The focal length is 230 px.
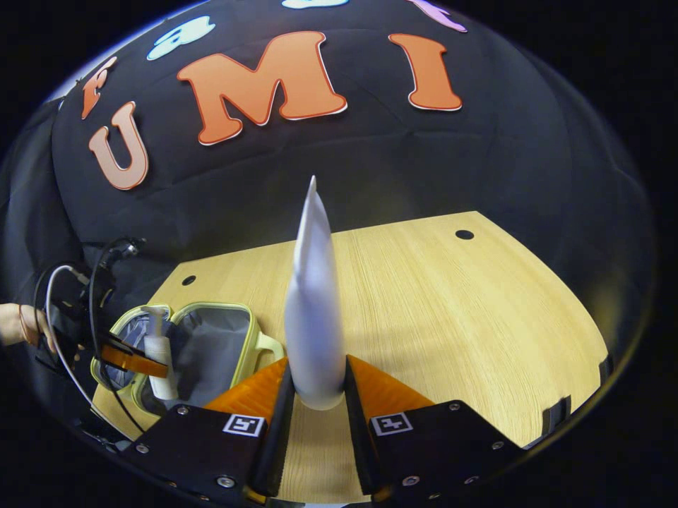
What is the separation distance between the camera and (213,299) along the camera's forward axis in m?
0.511

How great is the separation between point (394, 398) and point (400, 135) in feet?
1.887

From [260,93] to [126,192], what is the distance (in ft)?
1.693

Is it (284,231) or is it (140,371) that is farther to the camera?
(284,231)

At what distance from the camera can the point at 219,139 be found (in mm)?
416

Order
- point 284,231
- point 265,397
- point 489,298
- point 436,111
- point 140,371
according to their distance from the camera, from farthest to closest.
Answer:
point 284,231 → point 436,111 → point 489,298 → point 140,371 → point 265,397

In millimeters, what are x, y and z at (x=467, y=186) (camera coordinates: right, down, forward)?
(399, -234, 593)

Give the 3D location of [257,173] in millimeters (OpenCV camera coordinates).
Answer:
(-195, -229, 504)

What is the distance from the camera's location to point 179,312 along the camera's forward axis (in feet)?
1.233

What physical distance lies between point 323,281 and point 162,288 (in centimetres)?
77.0

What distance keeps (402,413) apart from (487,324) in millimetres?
361

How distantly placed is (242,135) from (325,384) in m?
0.548

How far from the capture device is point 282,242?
677 mm

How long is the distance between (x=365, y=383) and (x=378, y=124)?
0.552 meters

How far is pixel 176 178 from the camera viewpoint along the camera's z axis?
463 millimetres

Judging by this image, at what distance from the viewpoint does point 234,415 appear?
0.061 metres

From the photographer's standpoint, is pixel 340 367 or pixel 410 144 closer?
pixel 340 367

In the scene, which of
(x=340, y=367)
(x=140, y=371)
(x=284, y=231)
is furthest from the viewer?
(x=284, y=231)

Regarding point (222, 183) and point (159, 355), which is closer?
point (159, 355)

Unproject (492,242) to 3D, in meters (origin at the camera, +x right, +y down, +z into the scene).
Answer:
(0.422, -0.039, 0.519)

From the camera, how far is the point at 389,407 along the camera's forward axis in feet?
0.252

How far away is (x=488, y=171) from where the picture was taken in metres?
0.553

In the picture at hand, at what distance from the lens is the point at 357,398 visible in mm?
86
